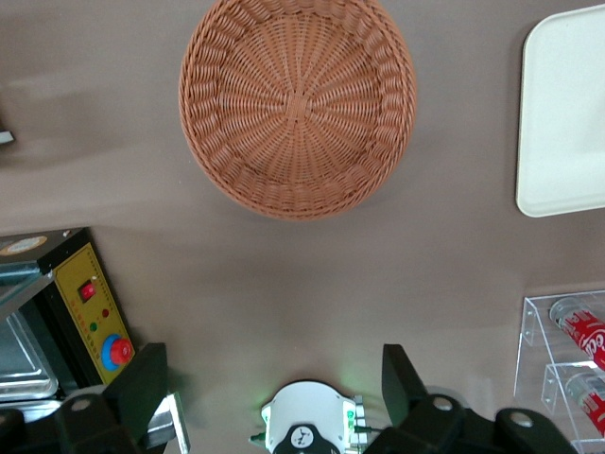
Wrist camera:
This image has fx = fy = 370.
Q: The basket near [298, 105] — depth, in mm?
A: 489mm
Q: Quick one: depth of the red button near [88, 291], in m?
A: 0.570m
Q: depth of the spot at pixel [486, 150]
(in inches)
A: 20.3in
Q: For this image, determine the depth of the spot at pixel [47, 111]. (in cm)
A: 51.8cm
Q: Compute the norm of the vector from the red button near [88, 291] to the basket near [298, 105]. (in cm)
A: 42.9cm
